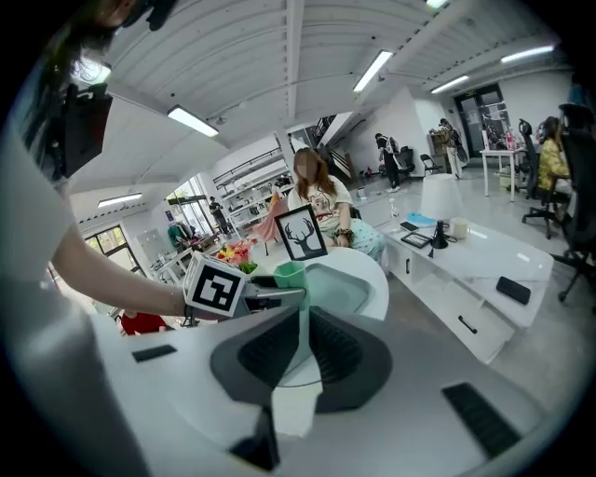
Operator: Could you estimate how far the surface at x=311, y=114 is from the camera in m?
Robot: 3.09 m
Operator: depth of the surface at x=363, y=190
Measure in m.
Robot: 3.84 m
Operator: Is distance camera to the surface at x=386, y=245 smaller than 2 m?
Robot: yep
